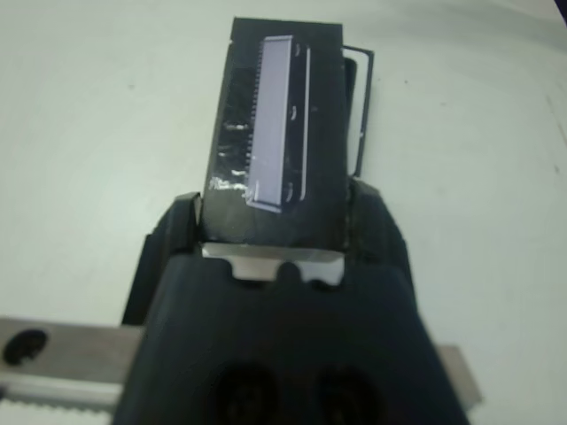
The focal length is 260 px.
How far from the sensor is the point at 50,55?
0.686 ft

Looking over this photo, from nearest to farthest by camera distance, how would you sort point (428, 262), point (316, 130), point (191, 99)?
point (316, 130)
point (428, 262)
point (191, 99)

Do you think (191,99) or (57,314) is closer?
(57,314)

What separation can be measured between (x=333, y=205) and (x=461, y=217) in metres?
0.108

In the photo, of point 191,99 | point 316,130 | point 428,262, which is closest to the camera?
point 316,130

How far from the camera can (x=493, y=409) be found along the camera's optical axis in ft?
0.370

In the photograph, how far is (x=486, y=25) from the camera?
0.242m

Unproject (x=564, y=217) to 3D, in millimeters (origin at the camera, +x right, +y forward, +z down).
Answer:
(182, 154, 2)

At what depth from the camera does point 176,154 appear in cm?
17.1

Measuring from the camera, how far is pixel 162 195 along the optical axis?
15.8 cm

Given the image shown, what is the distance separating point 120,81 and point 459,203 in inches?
9.86

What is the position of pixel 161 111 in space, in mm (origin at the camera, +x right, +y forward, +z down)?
(-76, 187, -74)

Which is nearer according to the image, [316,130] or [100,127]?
[316,130]

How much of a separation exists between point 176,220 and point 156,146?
111 mm

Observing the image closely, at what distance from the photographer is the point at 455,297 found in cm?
13.5

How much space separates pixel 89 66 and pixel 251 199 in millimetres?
204

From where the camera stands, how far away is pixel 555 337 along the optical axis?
12.5cm

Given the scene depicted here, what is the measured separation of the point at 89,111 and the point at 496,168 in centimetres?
28.0

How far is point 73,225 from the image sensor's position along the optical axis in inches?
5.83

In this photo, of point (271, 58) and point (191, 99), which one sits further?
point (191, 99)

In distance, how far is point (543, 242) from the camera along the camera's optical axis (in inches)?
5.79

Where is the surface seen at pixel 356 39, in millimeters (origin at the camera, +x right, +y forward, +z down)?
(79, 231, -155)

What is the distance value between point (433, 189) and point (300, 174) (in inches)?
4.38
